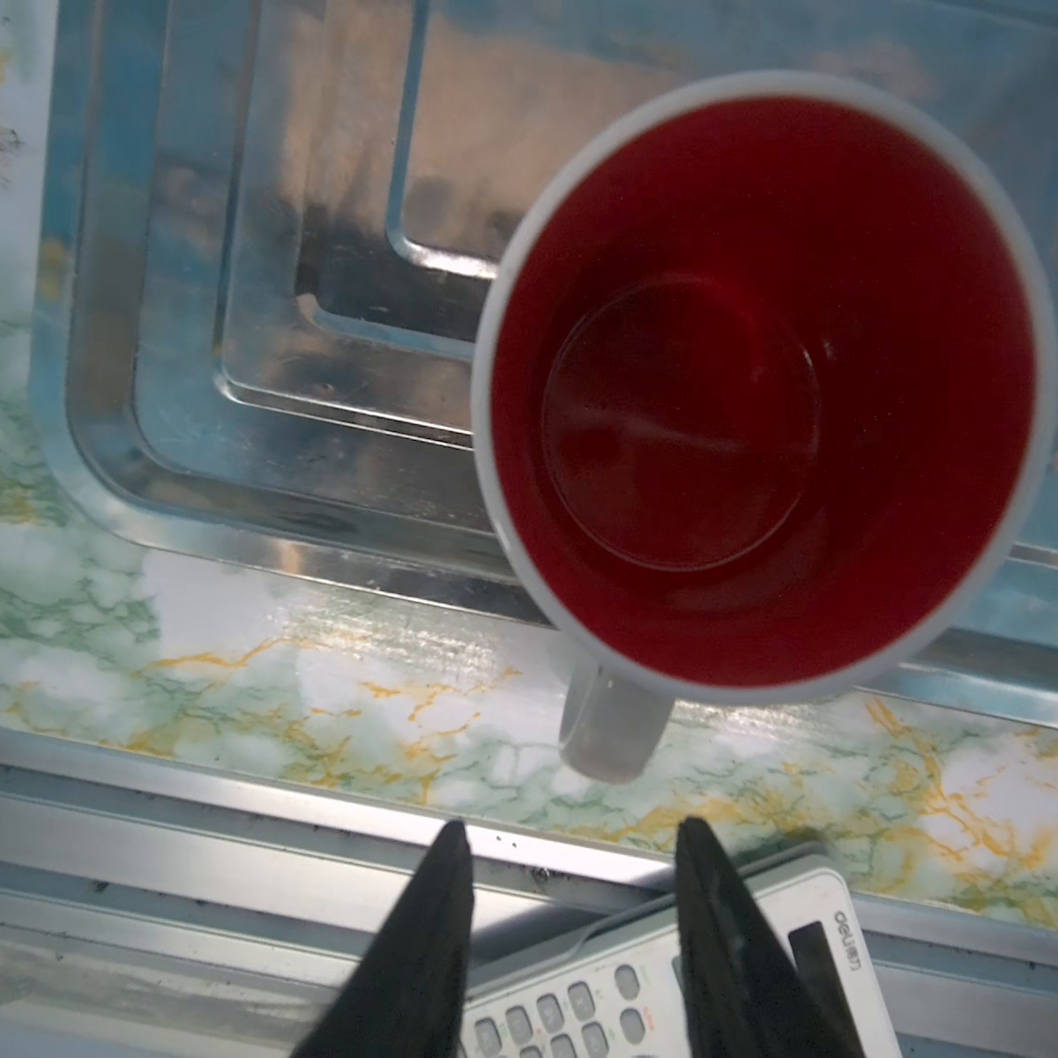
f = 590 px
Give me the width of the red-lined mug, please. [cm] Round it. Digits only.
Answer: 9
Camera-to-metal tray range? [cm] Round it. Digits only.
Answer: 17
How far does the red-lined mug lie from the point of view of this shot? [cm] Round it. Digits only.
Answer: 16
